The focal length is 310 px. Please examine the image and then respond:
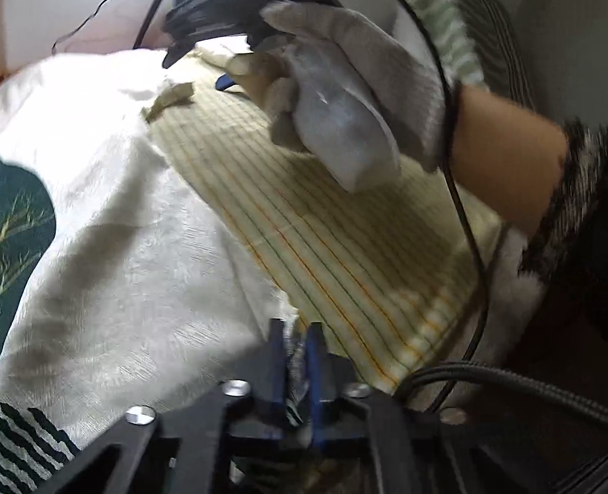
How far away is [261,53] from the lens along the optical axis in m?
0.169

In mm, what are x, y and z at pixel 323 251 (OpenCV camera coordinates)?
(11, 3, 169)

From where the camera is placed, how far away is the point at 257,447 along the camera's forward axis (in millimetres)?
64

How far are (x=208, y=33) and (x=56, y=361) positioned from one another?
0.244 metres

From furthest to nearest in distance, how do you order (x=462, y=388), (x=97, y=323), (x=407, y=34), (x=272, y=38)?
(x=407, y=34) > (x=272, y=38) > (x=462, y=388) > (x=97, y=323)

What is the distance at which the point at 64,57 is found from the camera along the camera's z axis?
0.270m

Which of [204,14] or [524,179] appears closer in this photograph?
[524,179]

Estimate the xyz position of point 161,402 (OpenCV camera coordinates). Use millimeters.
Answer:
(-52, 58, 95)

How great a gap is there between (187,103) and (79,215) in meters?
0.183

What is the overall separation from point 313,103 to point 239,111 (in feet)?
0.482

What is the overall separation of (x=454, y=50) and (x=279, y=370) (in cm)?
79.2

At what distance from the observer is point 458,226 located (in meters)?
0.213

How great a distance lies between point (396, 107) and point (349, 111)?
0.026 meters

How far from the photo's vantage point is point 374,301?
154mm

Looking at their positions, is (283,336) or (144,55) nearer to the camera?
(283,336)

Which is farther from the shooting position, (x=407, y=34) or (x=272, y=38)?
(x=407, y=34)

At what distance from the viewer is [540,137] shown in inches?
4.24

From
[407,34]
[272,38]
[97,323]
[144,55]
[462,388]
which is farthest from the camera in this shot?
[407,34]

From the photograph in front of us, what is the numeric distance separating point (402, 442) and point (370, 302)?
0.323 feet

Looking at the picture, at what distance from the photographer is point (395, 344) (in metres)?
0.139

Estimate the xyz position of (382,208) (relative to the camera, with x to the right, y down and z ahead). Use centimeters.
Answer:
(5.3, -2.6, 20.5)

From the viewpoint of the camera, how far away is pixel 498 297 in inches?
7.00

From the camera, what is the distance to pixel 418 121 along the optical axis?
139 millimetres
